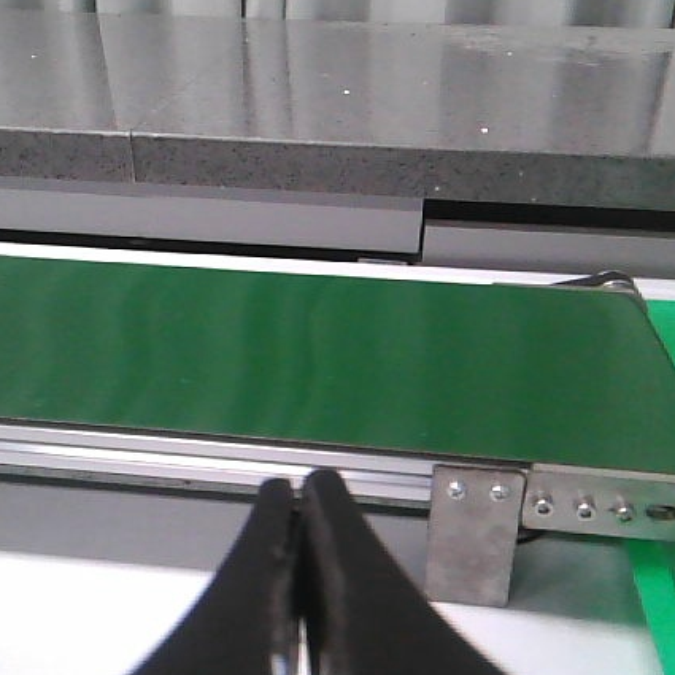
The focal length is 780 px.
[request] How far does the metal bracket at (477, 501) sit to either side of the jaws? Use centimetres.
[reply] Right by 6.6 cm.
[request] What's the forward offset of the metal bracket at (477, 501) from the fingertips along the tool axis? Use centimetres.
[reply] 15.8 cm.
